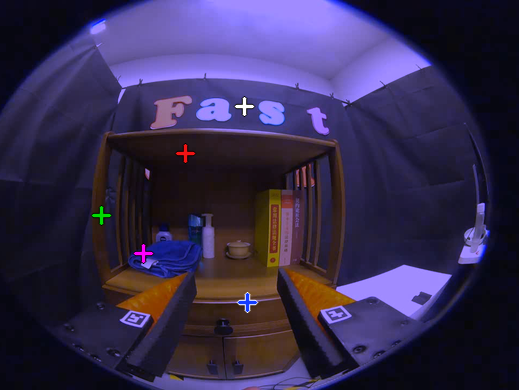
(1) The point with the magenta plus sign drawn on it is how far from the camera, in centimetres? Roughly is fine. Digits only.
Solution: 40
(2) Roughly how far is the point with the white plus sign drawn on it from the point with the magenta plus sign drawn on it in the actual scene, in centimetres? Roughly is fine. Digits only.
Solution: 116
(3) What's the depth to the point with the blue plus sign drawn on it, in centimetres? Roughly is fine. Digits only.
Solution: 31
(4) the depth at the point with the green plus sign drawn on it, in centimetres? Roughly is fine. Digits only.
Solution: 28
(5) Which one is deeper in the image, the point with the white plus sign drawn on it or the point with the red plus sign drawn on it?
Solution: point with the white plus sign drawn on it
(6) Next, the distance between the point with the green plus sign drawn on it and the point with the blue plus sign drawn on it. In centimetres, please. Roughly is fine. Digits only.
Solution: 40
